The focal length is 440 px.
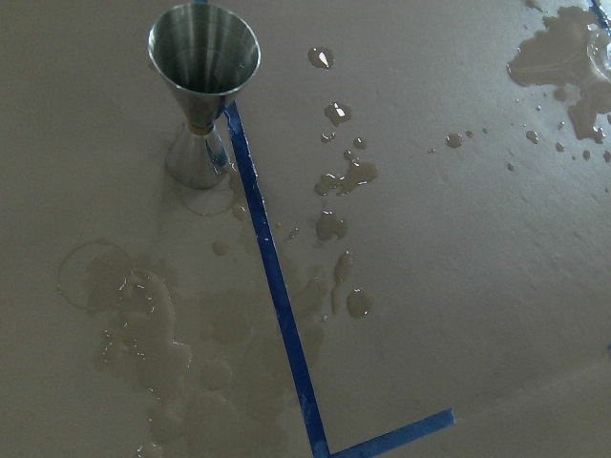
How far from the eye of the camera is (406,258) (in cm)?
31.9

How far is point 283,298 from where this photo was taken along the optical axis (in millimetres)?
289

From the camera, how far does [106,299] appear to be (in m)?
0.26

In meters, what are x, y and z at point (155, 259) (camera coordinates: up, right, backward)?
(-0.017, -0.094, -0.276)

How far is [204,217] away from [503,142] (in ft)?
0.83

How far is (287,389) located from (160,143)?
180 mm

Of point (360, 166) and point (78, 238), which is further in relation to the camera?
point (360, 166)

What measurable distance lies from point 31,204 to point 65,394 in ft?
0.37

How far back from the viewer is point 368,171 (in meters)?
0.33

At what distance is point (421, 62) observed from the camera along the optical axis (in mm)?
375

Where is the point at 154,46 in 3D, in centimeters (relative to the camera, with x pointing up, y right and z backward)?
(8.1, -6.6, -19.4)

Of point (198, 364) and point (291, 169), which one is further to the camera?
point (291, 169)

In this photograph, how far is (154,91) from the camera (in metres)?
0.31

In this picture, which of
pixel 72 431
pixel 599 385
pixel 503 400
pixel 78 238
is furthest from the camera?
pixel 599 385

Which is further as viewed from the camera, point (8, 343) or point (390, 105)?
point (390, 105)

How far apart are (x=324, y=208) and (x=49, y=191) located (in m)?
0.18

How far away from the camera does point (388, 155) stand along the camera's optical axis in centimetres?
34.0

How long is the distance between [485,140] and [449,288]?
133 millimetres

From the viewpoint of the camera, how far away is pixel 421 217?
1.089 ft

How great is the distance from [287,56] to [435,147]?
0.14 meters

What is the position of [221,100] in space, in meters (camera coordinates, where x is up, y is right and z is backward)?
(0.059, -0.038, -0.200)

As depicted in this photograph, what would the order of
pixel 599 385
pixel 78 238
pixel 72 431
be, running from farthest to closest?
pixel 599 385, pixel 78 238, pixel 72 431

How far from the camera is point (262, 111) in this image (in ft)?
1.06
